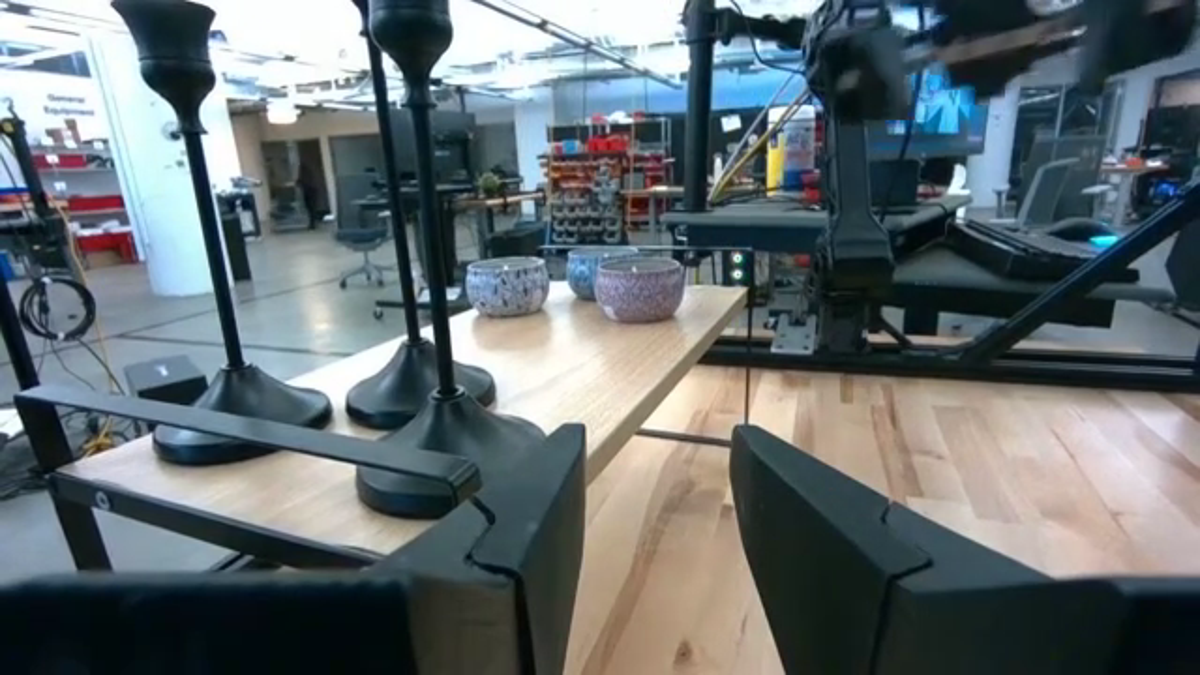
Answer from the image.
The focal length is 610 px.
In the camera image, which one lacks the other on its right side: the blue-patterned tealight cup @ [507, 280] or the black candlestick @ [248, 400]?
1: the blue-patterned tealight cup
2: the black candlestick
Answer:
1
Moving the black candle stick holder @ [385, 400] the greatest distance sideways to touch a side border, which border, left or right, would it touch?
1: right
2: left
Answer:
1
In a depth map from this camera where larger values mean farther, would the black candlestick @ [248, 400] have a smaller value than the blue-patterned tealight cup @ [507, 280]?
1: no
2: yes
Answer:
2
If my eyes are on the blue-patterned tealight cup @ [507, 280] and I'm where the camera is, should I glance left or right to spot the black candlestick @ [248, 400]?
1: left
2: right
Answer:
1
